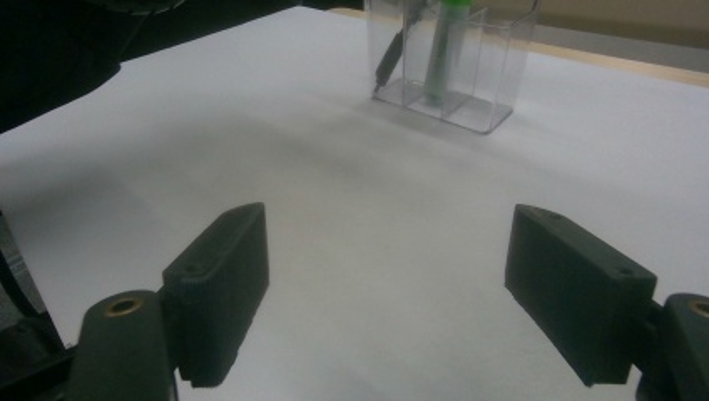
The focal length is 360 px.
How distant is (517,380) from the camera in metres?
0.158

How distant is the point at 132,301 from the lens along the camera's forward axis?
2.52 inches

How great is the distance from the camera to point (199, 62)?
46.9cm

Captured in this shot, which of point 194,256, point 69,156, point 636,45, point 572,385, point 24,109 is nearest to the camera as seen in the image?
point 194,256

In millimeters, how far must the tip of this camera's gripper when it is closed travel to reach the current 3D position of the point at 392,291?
94

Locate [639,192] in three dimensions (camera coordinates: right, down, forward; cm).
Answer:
(19.2, -0.5, 24.2)

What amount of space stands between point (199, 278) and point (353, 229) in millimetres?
170

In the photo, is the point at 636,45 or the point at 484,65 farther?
the point at 636,45

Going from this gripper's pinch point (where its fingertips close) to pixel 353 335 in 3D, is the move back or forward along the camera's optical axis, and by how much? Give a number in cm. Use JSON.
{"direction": "forward", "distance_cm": 6.6}

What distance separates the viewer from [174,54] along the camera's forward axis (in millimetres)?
495

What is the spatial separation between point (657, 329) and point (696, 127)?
332 mm

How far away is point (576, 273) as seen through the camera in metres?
0.075

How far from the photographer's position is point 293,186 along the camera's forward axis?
269 mm

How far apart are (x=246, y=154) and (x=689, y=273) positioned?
30.1 cm

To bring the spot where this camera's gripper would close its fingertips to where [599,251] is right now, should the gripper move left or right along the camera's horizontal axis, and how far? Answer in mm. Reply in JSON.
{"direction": "right", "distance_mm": 42}

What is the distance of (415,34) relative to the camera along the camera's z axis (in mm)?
292

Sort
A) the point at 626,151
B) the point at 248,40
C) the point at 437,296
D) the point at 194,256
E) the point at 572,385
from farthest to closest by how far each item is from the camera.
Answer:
the point at 248,40 > the point at 626,151 > the point at 437,296 > the point at 572,385 > the point at 194,256

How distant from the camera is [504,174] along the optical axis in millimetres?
264

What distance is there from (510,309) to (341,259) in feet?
0.309

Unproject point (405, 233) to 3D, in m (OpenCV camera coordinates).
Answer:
(0.032, 0.020, 0.227)

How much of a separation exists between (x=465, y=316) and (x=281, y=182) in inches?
6.27

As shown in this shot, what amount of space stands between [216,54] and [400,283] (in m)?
0.430

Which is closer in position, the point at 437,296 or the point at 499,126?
the point at 437,296

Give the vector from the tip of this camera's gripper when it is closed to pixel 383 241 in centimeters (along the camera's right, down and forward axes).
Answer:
(0.9, 1.8, 11.0)

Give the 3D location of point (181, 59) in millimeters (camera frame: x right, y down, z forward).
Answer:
(-229, -188, 479)

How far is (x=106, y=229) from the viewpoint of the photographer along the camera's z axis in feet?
0.803

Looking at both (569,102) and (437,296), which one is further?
(569,102)
